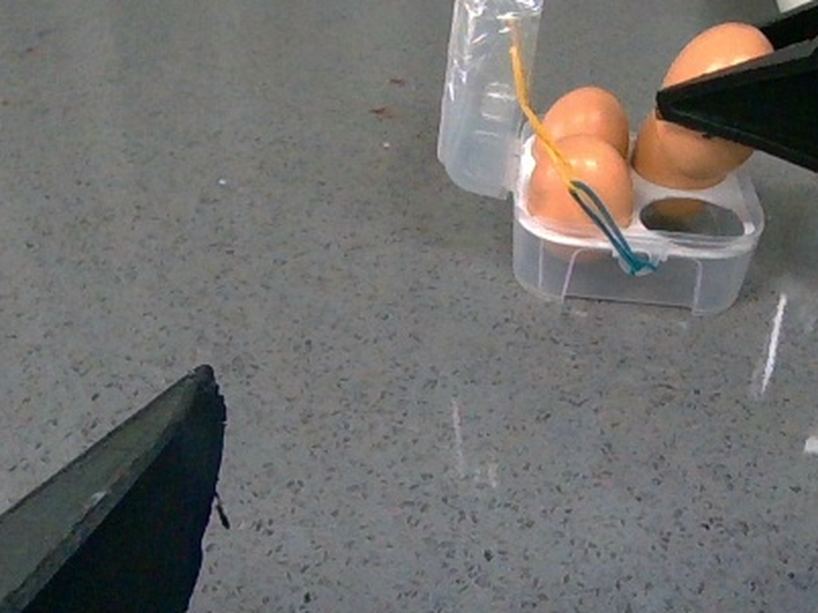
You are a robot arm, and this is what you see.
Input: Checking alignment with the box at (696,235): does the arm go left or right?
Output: Right.
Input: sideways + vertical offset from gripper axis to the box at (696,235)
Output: 0.076 m right, 0.093 m down.
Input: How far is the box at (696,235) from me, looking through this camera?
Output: Approximately 0.318 m.
